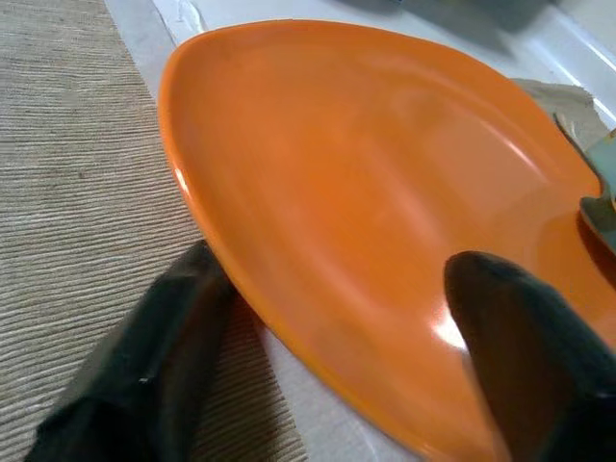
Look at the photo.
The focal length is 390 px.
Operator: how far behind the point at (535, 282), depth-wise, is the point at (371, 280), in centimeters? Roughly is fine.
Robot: 3 cm
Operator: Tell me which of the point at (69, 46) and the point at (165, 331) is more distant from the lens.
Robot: The point at (69, 46)
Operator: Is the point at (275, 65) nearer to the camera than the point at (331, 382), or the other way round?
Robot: The point at (331, 382)
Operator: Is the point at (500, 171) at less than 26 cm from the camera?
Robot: Yes
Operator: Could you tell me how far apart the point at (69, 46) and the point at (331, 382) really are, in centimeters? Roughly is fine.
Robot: 13 cm
